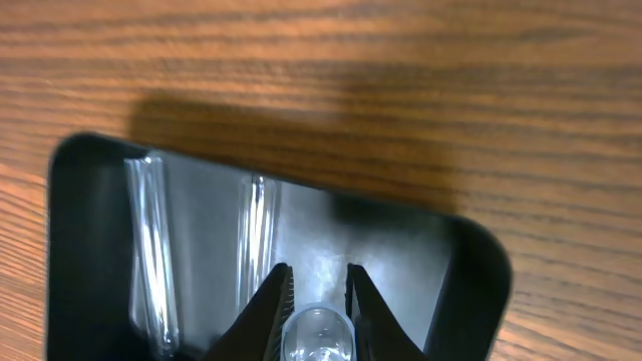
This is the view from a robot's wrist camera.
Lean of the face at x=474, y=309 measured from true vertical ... 6 deg
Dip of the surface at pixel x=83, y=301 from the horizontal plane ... 73 deg
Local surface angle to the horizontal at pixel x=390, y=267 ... 1 deg
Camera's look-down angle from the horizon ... 76 deg
